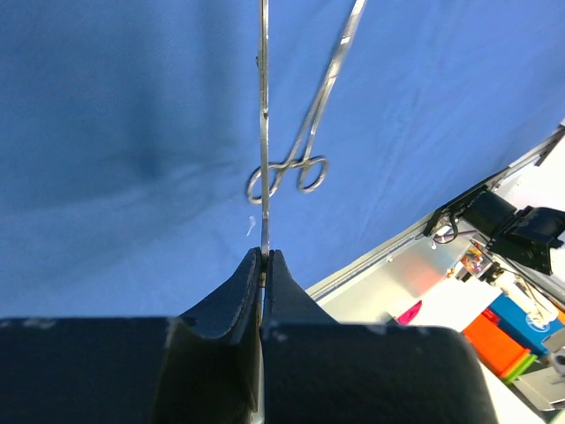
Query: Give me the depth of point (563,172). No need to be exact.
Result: Roughly 700 mm.
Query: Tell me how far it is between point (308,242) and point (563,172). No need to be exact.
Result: It comes to 693 mm.
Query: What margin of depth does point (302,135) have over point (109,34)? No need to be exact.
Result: About 91 mm further away.
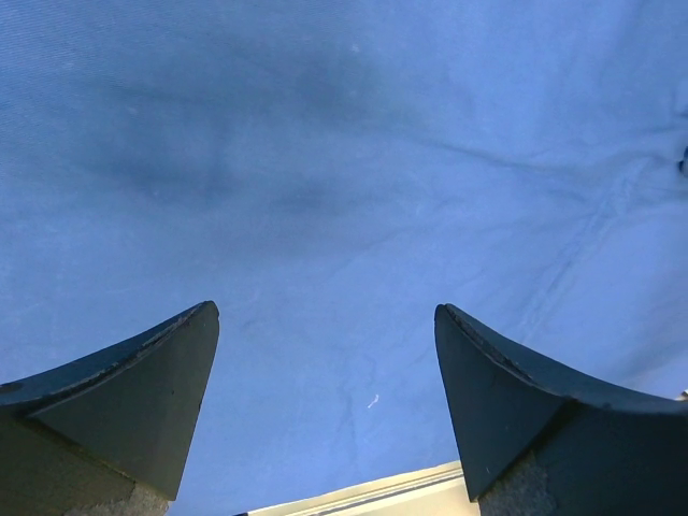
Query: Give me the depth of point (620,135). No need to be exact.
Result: Roughly 270 mm.
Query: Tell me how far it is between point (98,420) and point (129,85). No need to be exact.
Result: It comes to 131 mm.
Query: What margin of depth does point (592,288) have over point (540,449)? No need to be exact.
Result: About 308 mm further away.
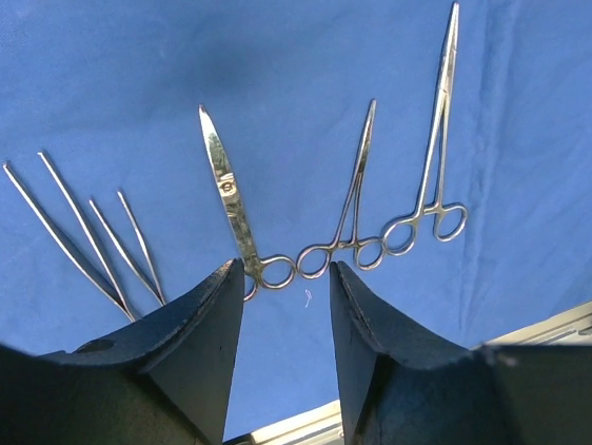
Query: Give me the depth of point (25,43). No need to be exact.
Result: Roughly 167 mm.
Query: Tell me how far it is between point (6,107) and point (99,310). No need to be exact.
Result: It comes to 128 mm.
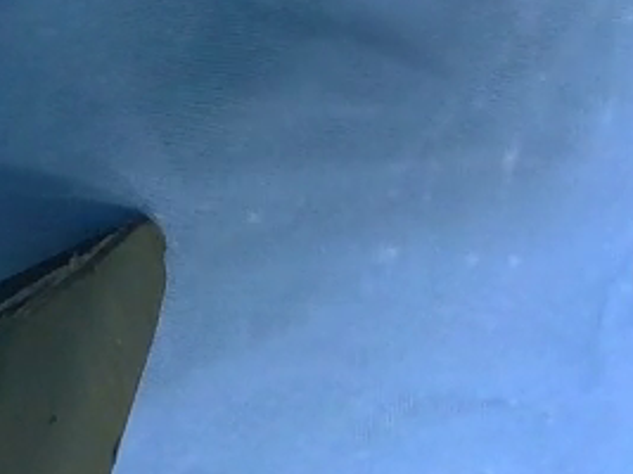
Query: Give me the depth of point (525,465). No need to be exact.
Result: Roughly 257 mm.
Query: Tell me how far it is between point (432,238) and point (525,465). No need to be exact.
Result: It comes to 109 mm.
